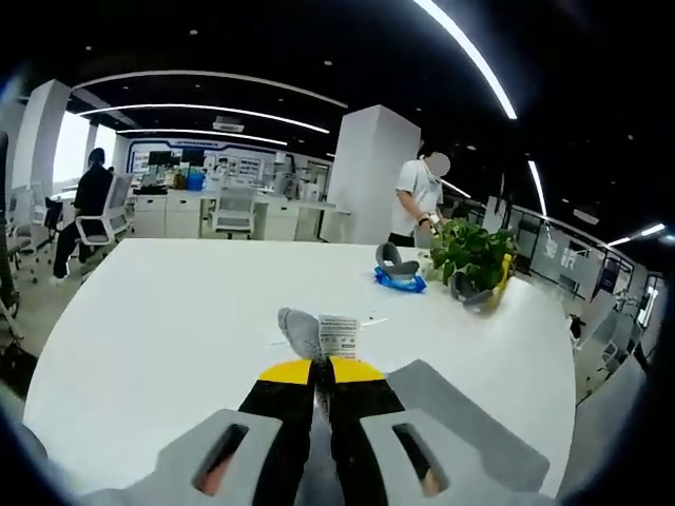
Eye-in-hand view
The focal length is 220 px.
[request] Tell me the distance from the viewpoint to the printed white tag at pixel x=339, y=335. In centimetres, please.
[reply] Somewhere near 12.3 centimetres.
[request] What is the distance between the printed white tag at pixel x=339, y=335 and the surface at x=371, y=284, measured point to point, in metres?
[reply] About 0.594 metres apart.
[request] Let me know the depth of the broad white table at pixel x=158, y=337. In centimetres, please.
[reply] About 27.0 centimetres.
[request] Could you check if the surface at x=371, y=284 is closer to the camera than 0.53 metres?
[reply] no
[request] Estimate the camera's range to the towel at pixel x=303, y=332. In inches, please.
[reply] Maybe 4.9 inches.
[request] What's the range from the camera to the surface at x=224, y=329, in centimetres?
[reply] About 35.0 centimetres.
